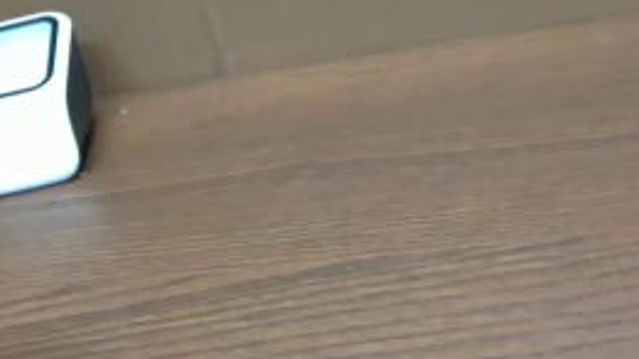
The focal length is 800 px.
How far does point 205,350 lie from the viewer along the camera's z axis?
378 mm

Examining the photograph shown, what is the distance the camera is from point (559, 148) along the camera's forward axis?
46.3 centimetres

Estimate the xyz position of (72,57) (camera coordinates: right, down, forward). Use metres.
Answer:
(-0.180, -0.089, 0.566)

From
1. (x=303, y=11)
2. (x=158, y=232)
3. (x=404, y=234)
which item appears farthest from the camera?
(x=303, y=11)

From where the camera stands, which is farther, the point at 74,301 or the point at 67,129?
the point at 67,129

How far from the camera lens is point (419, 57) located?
59.9 cm

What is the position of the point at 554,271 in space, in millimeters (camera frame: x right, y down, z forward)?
(106, 41, 377)

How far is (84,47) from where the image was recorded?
0.647m

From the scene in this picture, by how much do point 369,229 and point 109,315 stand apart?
0.468 ft

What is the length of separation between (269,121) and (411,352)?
250mm

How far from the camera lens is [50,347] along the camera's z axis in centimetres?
40.0

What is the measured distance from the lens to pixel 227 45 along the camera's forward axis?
0.634m

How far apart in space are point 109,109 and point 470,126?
29.5 centimetres

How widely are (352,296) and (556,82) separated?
229 millimetres

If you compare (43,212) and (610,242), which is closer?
(610,242)

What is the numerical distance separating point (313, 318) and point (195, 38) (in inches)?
12.72

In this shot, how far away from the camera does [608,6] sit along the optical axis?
588mm

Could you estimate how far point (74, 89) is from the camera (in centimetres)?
55.6

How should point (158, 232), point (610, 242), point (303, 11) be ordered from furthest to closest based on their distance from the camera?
point (303, 11) > point (158, 232) > point (610, 242)

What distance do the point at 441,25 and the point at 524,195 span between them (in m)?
0.217

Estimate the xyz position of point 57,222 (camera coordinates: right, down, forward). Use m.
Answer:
(-0.167, 0.027, 0.502)

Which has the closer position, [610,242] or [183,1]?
[610,242]

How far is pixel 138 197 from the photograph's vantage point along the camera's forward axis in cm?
50.6
